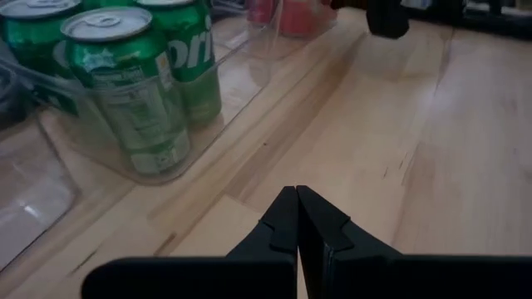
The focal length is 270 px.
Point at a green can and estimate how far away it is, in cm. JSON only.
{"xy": [117, 55], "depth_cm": 15.8}
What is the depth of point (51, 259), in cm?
19.2
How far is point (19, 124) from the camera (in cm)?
29.5
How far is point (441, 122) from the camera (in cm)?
30.7
